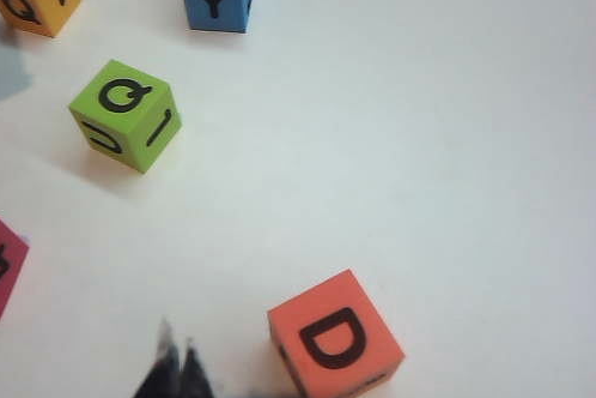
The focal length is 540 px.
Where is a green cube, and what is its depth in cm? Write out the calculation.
Position in the image: (126, 115)
Endpoints: (89, 83), (167, 145)
Size in the image = √((167 - 89)² + (145 - 83)²) = 100 px
Physical size ≈ 7.0 cm
Depth = focal length · physical size / size in the image = 540 · 7.0 / 100 = 37.8 cm
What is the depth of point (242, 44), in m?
0.458
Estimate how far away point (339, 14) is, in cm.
46.6
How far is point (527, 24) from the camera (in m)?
0.441
